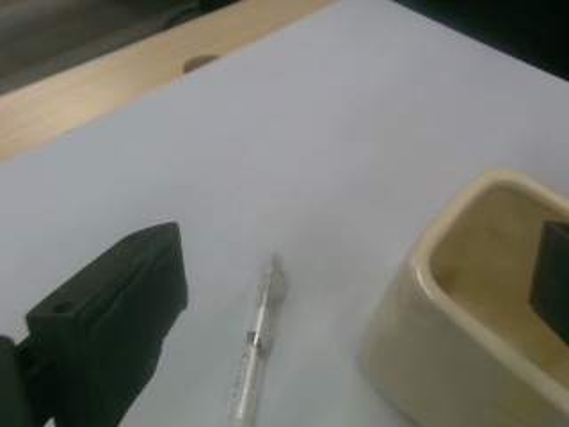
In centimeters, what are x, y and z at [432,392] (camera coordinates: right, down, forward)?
(6.2, 7.4, 15.4)

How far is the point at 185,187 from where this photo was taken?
0.930 ft

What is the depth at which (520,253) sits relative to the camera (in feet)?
0.591

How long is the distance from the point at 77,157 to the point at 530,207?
0.964ft

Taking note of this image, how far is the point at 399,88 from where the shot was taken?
0.371 meters

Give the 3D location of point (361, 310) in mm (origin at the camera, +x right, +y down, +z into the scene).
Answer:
(48, 59, 233)

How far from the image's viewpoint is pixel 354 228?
269 mm

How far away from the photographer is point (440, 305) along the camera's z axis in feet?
0.399

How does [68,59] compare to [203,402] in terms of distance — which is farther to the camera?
[68,59]

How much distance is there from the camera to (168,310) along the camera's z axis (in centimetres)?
8.3

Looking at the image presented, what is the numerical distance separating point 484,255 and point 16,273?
0.870 feet

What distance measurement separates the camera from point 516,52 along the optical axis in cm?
49.7

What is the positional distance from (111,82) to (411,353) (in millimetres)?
365

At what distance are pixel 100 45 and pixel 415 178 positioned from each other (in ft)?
5.071

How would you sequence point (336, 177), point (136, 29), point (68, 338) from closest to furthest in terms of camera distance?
1. point (68, 338)
2. point (336, 177)
3. point (136, 29)

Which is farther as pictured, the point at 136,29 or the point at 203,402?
the point at 136,29

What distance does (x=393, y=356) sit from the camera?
0.535ft
